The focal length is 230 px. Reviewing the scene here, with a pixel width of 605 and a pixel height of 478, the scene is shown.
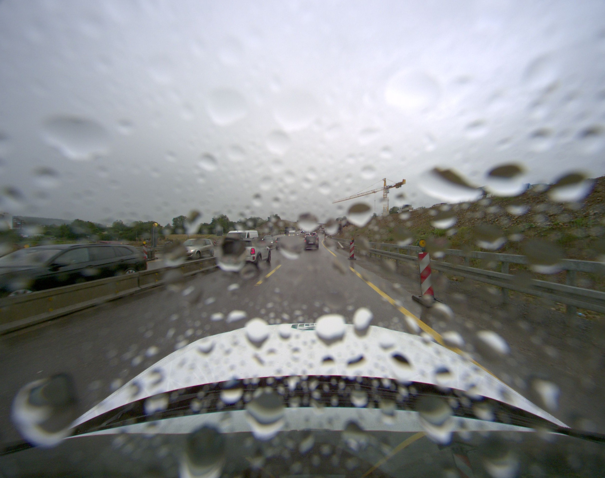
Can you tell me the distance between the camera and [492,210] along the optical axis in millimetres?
16133

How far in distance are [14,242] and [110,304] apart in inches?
326

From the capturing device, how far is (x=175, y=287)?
768 centimetres

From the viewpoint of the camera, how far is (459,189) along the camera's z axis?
5.21 m

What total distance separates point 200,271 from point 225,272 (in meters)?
1.11

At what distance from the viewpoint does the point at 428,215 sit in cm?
2623

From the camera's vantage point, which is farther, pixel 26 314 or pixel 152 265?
pixel 152 265

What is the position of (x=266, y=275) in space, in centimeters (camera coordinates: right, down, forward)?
(-169, 156, 952)

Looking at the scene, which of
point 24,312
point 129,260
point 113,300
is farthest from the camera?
point 129,260

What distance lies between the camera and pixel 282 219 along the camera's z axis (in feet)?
91.2

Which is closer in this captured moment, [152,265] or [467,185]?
[467,185]

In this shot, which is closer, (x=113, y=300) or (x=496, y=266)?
(x=113, y=300)

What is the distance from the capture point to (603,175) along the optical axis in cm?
1139

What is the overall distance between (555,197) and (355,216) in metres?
10.9

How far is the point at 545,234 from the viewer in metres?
10.2

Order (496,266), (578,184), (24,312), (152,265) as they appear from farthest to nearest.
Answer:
(578,184)
(496,266)
(152,265)
(24,312)

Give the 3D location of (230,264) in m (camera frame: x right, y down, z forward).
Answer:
(-3.62, 1.23, 10.73)

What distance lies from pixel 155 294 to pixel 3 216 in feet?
26.5

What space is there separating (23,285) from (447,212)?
88.7 ft

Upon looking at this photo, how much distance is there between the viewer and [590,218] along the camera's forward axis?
954 centimetres

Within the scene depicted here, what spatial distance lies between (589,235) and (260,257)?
13.3 metres

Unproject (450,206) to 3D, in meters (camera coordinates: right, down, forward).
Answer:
(15.30, -3.23, 24.09)

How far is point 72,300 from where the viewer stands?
488 centimetres
